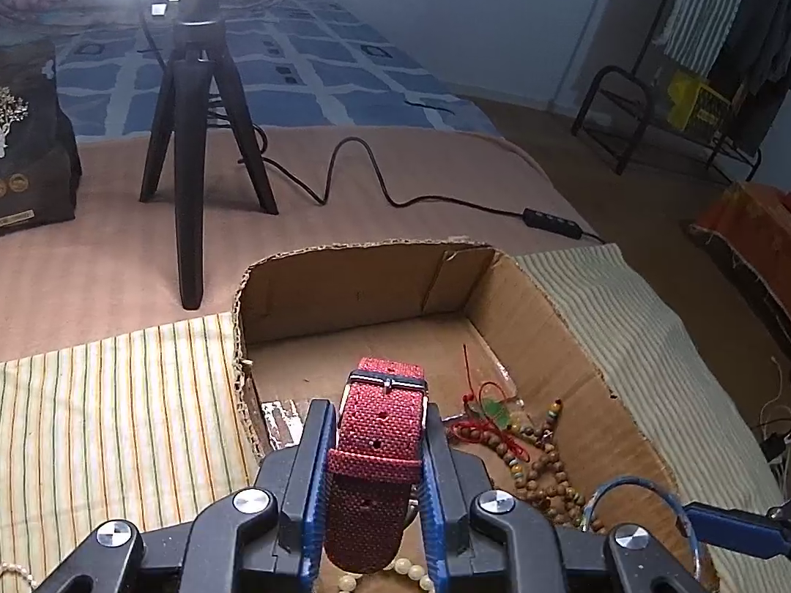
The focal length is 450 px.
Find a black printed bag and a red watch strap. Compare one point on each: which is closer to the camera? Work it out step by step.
Black printed bag: pixel (12, 168), depth ~ 24.3 cm
Red watch strap: pixel (374, 461), depth ~ 9.3 cm
Comparison: 9.3 < 24.3
Closer to the camera: red watch strap
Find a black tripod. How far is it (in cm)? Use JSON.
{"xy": [199, 61], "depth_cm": 22.2}
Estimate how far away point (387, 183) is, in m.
0.427
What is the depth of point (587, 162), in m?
1.541
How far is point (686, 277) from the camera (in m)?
1.147
